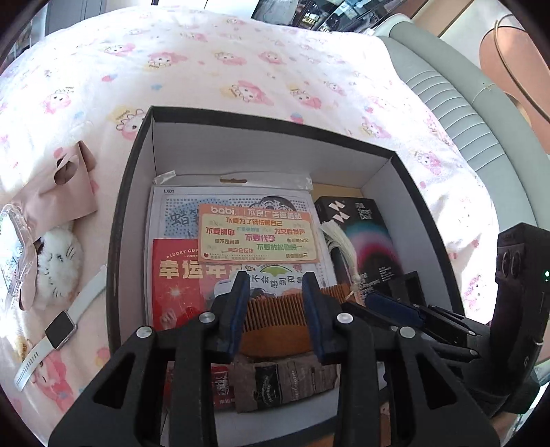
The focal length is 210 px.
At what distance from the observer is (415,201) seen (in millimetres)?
224

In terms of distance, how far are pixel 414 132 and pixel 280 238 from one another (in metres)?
0.551

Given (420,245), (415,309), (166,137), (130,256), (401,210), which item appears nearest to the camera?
(130,256)

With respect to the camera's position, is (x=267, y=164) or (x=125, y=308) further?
(x=267, y=164)

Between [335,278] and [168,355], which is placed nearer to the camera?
[168,355]

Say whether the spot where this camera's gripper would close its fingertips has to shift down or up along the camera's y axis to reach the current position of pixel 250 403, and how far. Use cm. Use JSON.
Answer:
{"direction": "down", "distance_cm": 9.0}

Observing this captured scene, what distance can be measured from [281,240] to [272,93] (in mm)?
335

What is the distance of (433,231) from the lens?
0.198 m

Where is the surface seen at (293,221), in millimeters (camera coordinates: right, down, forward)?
(19, -3, 205)

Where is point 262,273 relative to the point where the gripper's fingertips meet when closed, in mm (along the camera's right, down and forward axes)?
(-9, 5, 39)

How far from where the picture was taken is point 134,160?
0.375 ft

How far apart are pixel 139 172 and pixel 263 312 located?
14.0 centimetres

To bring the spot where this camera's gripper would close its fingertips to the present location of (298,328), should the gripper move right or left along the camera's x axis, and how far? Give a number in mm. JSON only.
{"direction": "right", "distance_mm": 20}

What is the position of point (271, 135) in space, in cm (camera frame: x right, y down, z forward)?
(-0.2, -8.4, 18.9)

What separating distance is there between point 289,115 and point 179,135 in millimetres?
257

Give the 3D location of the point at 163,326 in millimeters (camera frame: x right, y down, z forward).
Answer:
(-79, 73, 125)

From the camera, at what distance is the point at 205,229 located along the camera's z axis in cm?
17.0

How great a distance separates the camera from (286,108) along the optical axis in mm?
366

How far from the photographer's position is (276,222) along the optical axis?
0.648 ft

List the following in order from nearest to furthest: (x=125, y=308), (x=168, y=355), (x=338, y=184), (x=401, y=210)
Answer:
(x=168, y=355)
(x=125, y=308)
(x=401, y=210)
(x=338, y=184)

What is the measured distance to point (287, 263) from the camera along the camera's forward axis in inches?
7.15

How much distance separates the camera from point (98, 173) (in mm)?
173

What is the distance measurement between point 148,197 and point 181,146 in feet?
0.186

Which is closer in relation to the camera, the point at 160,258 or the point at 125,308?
the point at 125,308

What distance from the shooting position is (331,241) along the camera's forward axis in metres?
0.215

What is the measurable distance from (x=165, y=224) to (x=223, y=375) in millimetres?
131

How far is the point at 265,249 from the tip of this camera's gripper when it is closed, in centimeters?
5.2
